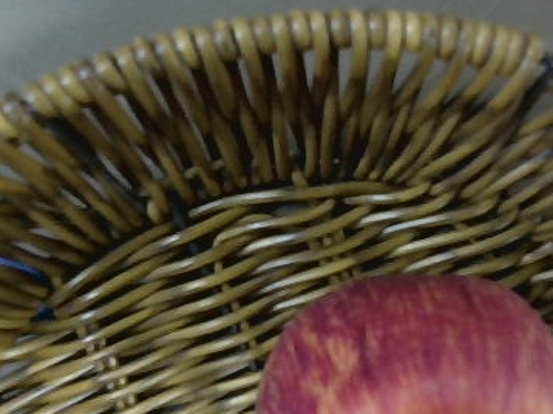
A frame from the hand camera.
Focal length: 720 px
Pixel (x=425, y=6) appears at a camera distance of 0.17 m.
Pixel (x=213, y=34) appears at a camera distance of 0.15 m.
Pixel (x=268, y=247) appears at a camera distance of 0.18 m.
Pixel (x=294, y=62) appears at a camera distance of 0.15 m.
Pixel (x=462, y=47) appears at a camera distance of 0.14 m.
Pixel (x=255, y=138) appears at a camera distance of 0.17 m.
